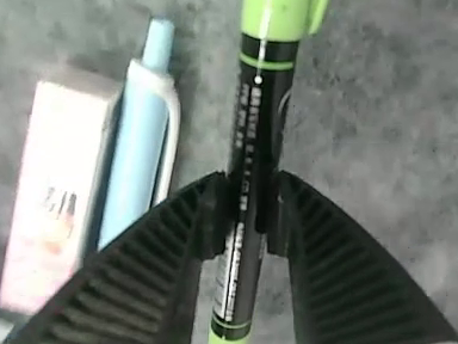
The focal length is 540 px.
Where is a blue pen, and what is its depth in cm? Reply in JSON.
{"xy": [148, 128], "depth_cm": 12.1}
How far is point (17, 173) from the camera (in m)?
0.14
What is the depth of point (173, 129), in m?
0.13
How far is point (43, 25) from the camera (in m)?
0.12
